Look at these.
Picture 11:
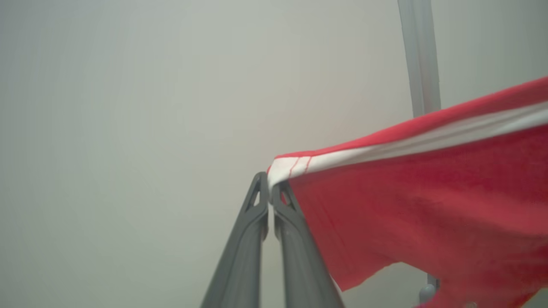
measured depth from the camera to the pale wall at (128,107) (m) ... 0.240
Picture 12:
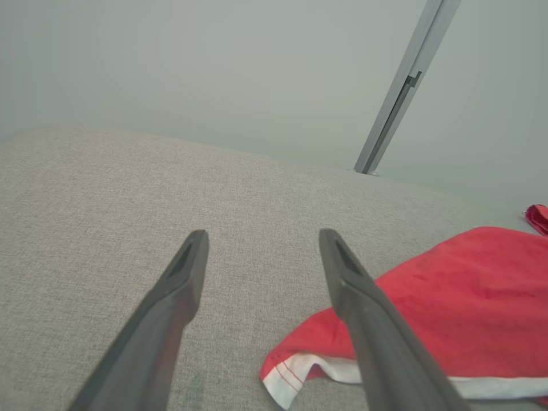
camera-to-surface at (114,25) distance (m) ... 0.527
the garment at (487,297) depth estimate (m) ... 0.190
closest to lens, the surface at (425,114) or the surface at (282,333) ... surface at (282,333)
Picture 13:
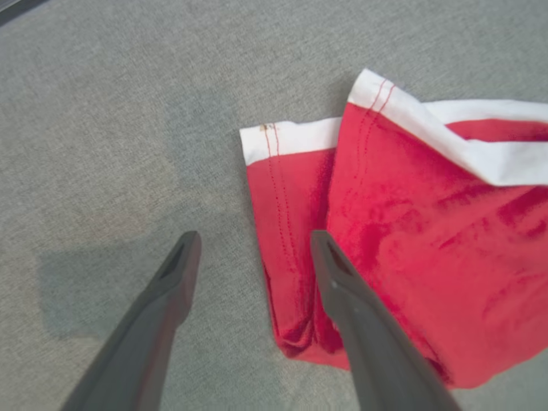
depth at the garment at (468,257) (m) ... 0.171
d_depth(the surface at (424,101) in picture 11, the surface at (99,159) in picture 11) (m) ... 0.091
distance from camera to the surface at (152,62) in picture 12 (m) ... 0.575
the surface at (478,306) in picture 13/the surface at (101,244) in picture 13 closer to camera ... surface at (101,244) in picture 13
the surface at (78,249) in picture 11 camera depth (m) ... 0.249
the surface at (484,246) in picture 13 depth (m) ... 0.173
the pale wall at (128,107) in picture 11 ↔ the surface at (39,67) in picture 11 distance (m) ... 0.098
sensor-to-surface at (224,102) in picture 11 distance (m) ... 0.264
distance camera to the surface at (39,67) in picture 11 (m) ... 0.213
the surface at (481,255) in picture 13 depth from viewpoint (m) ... 0.173
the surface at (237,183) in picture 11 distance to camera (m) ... 0.283
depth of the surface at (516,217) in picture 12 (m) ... 0.453
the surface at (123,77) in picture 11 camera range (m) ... 0.234
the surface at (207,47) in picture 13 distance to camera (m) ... 0.152
